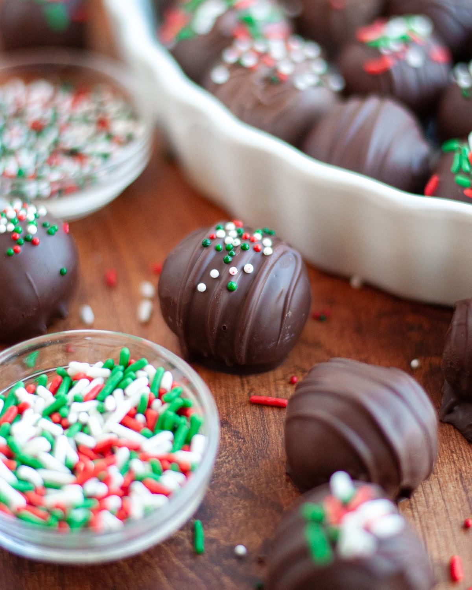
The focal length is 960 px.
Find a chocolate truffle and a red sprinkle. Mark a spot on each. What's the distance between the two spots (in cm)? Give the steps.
Chocolate truffle: at (235, 297), depth ~ 19.5 cm
Red sprinkle: at (269, 401), depth ~ 20.2 cm
Offset in the image plane ~ 2.3 cm
Depth offset = 20.2 - 19.5 = 0.7 cm
Straight-line distance = sqrt(offset in the image plane**2 + depth offset**2) = sqrt(2.3**2 + 0.7**2) = 2.4 cm
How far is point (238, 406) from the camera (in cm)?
20.3
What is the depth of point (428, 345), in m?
0.212
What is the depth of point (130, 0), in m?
0.260
